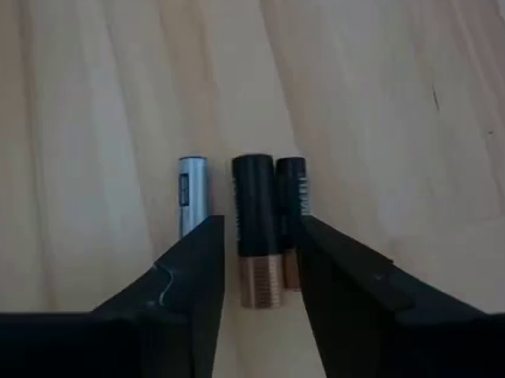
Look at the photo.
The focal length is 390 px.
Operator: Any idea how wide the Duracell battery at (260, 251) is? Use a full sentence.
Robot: From the image, the width of the Duracell battery at (260, 251) is estimated at 1.2 cm.
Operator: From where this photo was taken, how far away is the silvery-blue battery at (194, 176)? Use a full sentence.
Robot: The silvery-blue battery at (194, 176) has a depth from the camera of 12.8 cm.
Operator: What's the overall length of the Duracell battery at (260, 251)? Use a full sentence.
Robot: The longest visible dimension of the Duracell battery at (260, 251) is 4.8 cm.
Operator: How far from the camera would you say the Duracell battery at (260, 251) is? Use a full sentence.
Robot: As far as I can tell, the Duracell battery at (260, 251) is 12.2 cm from the camera.
